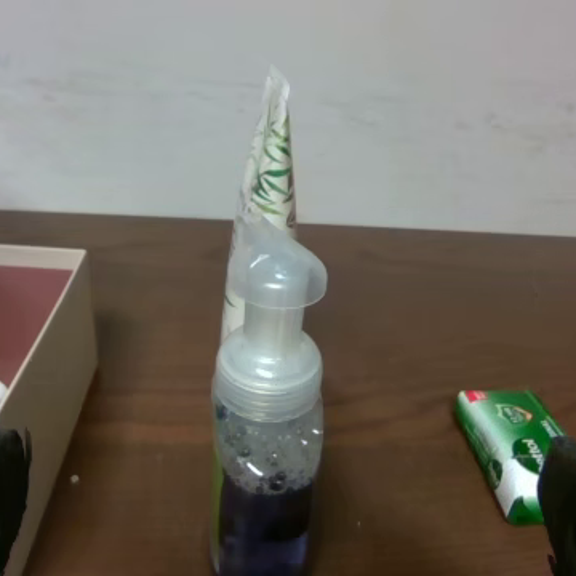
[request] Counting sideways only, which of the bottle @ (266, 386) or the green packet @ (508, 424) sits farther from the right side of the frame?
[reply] the bottle
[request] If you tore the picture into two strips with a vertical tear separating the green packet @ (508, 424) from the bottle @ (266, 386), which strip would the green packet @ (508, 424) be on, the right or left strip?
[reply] right
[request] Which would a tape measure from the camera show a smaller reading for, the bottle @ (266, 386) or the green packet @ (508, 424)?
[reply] the bottle
